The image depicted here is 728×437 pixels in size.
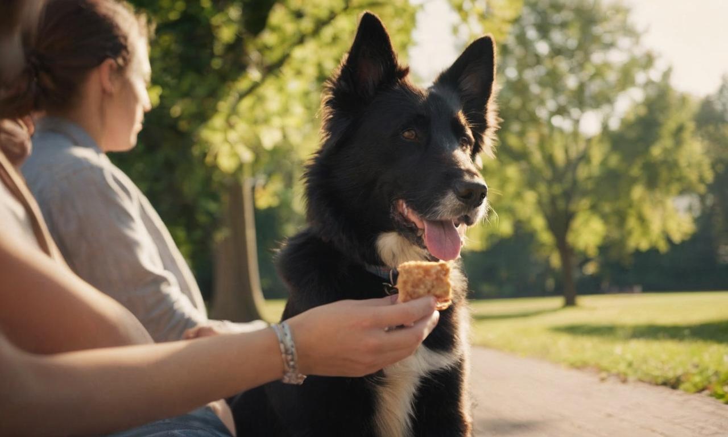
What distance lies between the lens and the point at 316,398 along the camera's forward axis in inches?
117

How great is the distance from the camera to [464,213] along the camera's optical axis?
11.0 feet

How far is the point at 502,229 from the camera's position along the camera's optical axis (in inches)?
1289

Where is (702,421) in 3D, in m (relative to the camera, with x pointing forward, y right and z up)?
(4.43, 2.32, -1.39)

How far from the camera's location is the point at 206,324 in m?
2.87

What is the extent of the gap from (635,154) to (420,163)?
95.1ft

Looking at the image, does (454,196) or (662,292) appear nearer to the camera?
(454,196)

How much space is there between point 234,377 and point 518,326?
16.6 metres

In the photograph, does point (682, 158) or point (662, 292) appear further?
point (662, 292)

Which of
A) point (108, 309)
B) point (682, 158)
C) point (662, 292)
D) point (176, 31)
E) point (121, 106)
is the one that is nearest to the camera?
point (108, 309)

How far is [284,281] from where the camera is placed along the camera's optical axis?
11.0ft

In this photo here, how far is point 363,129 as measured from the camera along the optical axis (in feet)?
12.2

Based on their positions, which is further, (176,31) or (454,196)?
(176,31)

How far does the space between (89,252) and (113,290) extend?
0.19 m

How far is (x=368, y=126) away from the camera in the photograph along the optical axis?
372 centimetres

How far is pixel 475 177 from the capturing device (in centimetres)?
336

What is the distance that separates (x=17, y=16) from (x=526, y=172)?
1246 inches

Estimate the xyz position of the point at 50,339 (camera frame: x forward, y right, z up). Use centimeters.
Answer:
(132, -64, -25)

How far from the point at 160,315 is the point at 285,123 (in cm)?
1060

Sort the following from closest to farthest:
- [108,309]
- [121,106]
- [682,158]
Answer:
[108,309]
[121,106]
[682,158]

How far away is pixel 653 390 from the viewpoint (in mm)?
5918

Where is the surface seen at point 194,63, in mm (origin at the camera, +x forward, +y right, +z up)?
(10758, -2827, 2580)

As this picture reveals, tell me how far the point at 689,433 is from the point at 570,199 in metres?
29.6
